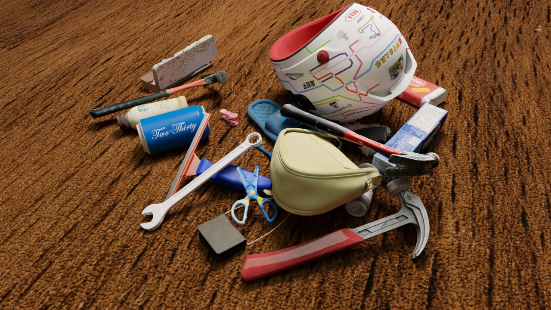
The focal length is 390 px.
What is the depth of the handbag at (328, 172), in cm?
71.9
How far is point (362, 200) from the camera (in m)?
0.709
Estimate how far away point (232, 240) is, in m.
0.691
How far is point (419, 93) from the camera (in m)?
0.953
